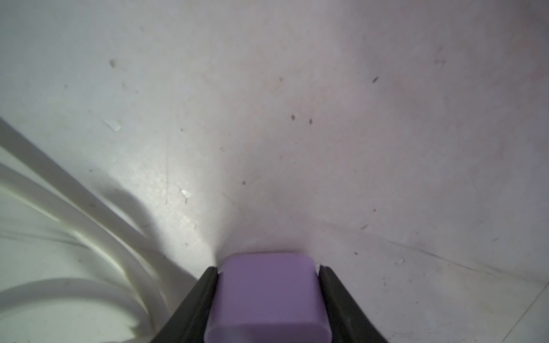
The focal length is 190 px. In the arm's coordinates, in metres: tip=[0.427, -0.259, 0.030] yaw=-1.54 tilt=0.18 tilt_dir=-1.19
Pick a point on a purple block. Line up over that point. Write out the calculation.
Purple block: pixel (267, 300)
Going straight down, the gripper lands at: (271, 277)
Error right in the picture ≈ -0.004 m
Error up in the picture ≈ 0.009 m (as if seen from straight overhead; perspective puts the point's pixel below the landing spot)
Picture right, in the arm's axes = (cos(yaw), sin(yaw)) = (cos(-1.54), sin(-1.54)) = (0.031, -1.000)
Picture up, in the arm's axes = (-sin(yaw), cos(yaw)) = (1.000, 0.031)
Move = error right × picture right + error up × picture up = -0.004 × (0.031, -1.000) + 0.009 × (1.000, 0.031) = (0.009, 0.004) m
New position = tip + move = (0.427, -0.259) + (0.009, 0.004) = (0.436, -0.255) m
Distance to move = √(0.009² + 0.004²) = 0.010 m
Lined up before moving (within 0.02 m)? 0.010 < 0.02, so yes
